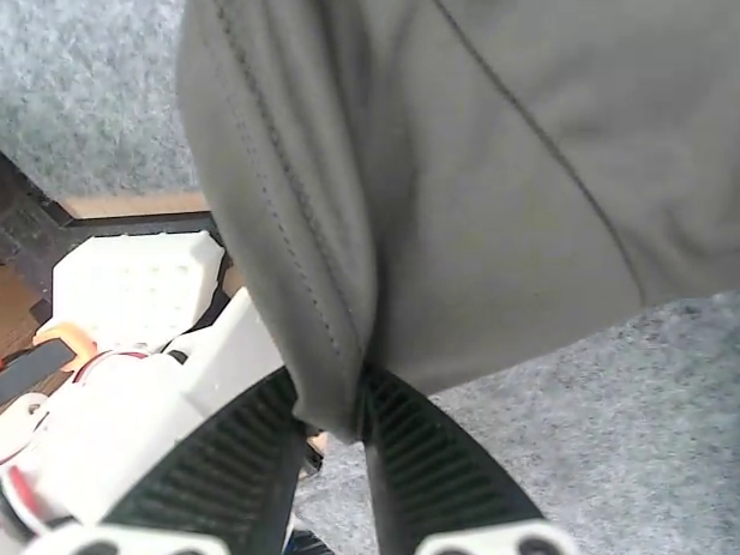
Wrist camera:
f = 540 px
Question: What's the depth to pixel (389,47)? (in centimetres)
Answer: Close to 12.9 cm.

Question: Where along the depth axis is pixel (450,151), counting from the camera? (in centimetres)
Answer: It's roughly 14.1 cm from the lens.

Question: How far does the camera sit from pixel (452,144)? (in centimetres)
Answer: Pixel (452,144) sits about 14.0 cm away.

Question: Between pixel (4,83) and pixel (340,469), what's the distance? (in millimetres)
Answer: 191 mm or so.

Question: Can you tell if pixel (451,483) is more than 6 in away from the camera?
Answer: No.

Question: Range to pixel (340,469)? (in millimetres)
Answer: I'd say 239 mm.

